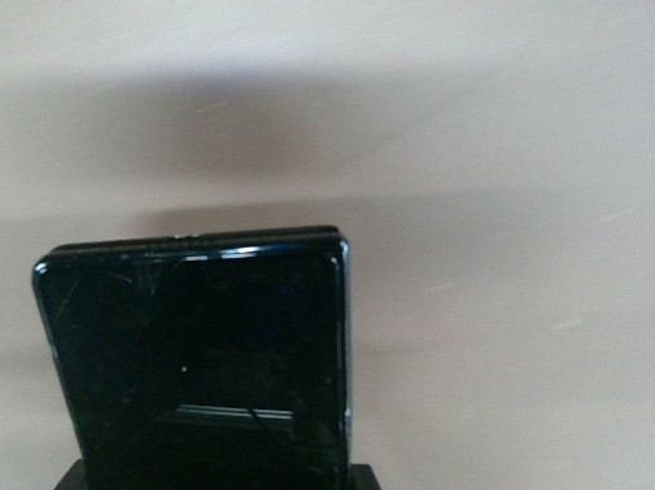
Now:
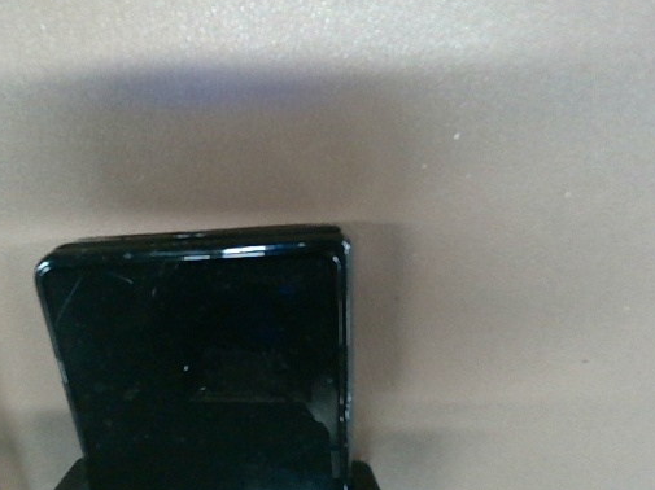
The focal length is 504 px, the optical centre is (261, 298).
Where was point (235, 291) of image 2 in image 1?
moved
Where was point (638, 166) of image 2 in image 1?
hidden
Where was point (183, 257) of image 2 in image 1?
moved
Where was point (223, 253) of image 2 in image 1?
moved
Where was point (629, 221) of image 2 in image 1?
hidden
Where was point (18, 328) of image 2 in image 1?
out of view
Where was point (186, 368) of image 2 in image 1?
moved
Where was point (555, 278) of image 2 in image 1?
hidden
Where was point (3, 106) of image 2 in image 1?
out of view
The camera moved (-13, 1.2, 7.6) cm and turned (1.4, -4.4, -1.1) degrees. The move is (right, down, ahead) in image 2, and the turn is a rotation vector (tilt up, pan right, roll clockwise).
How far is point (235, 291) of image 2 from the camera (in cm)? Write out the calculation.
Match in image 1: it moved, so can't triangulate
Estimated depth ~ 11.3 cm
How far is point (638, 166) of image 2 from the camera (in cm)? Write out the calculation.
Match in image 1: hidden, so can't triangulate
Estimated depth ~ 10.7 cm
